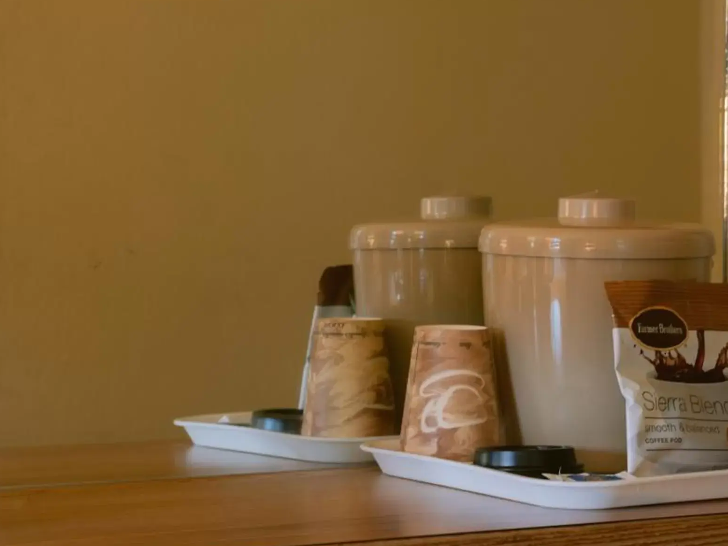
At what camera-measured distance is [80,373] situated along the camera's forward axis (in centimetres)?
123

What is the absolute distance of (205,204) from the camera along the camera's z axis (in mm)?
1276

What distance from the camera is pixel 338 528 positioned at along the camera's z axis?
977 millimetres

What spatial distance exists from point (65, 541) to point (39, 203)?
1.26 feet

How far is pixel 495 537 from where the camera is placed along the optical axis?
98 centimetres

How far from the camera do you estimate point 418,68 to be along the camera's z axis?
54.1 inches

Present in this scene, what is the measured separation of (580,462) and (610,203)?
0.72 ft

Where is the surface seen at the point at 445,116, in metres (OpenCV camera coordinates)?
(0.07, -0.14, 1.39)

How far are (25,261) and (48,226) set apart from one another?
35 mm

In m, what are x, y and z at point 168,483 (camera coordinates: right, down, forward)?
(-0.15, 0.17, 1.17)

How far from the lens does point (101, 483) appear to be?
117 cm

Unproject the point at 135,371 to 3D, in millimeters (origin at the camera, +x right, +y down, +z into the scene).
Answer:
(-193, 83, 1252)

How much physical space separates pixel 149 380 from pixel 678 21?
0.66 m

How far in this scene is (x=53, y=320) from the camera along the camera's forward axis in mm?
1215

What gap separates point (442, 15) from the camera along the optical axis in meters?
1.39

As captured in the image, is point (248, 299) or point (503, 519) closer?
point (503, 519)

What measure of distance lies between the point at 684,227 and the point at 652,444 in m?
0.22

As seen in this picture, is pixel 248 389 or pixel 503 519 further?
pixel 248 389

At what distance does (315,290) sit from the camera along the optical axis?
1.33 metres

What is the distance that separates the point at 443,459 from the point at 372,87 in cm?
36
